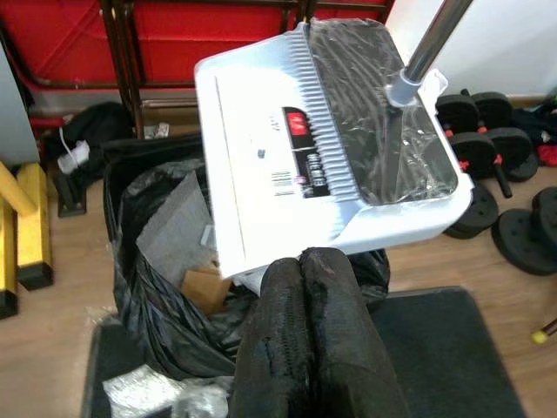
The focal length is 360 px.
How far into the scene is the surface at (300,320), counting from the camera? 7.0 centimeters
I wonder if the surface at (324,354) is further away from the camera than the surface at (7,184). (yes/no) no
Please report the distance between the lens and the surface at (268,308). 7.3 centimeters
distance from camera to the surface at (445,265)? 96.1 centimeters
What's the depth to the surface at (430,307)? 88.6 centimeters
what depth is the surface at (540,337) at 87.9 centimeters
